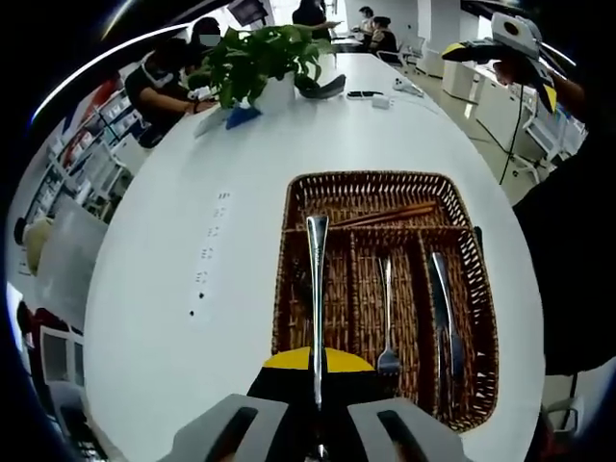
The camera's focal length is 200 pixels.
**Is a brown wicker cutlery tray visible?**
yes

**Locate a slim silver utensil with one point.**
(x=317, y=279)

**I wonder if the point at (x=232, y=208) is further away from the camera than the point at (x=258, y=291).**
yes

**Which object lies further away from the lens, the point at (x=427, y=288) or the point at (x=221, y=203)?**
the point at (x=221, y=203)

